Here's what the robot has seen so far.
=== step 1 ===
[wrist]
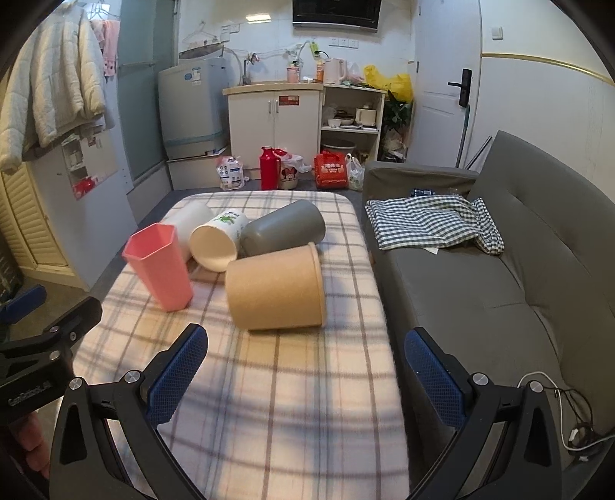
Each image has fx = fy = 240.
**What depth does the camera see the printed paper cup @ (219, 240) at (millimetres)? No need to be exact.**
294 millimeters.

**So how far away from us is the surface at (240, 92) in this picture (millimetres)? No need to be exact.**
1393 millimeters.

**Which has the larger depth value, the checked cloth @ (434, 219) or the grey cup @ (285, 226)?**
The checked cloth.

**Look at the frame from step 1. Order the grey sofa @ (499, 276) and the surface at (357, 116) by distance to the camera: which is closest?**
The grey sofa @ (499, 276).

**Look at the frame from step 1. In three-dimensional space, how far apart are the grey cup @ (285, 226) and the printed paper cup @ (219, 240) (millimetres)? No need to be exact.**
88 millimeters.

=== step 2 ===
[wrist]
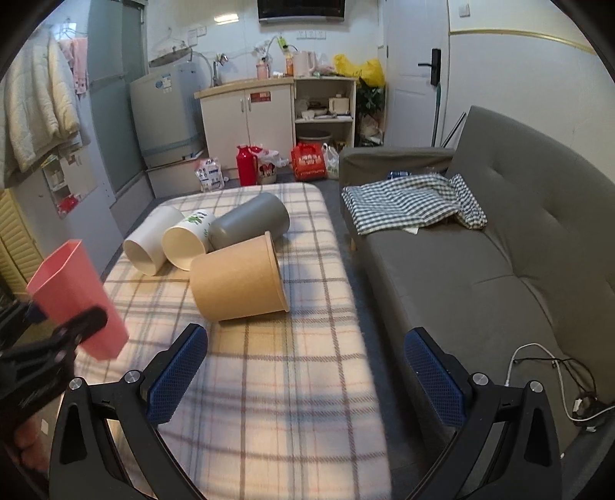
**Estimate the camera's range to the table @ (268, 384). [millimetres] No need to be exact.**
199 millimeters.

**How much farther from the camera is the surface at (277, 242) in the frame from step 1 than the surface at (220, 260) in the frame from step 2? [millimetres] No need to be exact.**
67 millimeters.

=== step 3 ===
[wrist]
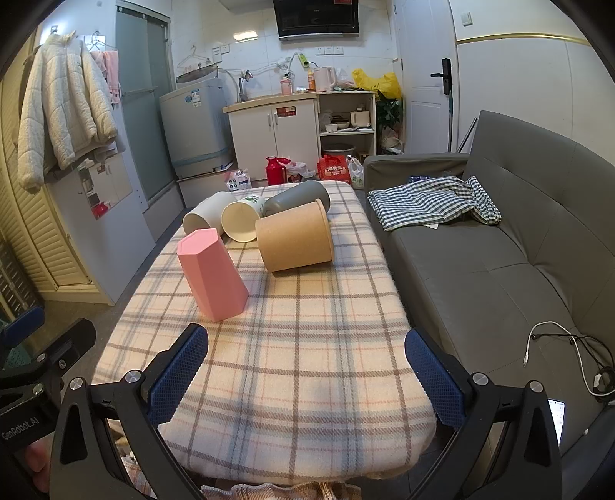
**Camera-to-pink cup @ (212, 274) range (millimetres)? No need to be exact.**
233 millimeters.

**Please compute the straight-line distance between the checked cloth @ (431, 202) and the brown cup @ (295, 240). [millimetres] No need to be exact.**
733 millimeters.

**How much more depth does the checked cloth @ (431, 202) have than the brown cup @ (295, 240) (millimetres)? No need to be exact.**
517 millimeters.

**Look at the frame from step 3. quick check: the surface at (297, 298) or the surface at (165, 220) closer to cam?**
The surface at (297, 298).

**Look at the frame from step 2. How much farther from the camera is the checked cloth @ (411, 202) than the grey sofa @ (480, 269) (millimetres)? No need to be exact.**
190 millimeters.

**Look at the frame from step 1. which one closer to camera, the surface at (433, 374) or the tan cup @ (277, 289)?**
The surface at (433, 374).

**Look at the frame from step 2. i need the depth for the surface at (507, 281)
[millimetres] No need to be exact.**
531 millimeters.

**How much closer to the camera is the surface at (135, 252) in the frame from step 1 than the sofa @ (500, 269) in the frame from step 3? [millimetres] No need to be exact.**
321 millimeters.

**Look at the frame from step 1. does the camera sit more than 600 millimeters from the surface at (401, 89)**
Yes.

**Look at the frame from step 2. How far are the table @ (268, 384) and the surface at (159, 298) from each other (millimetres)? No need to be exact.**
196 millimeters.

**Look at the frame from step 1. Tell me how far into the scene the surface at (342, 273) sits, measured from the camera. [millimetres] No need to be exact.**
320 millimeters.

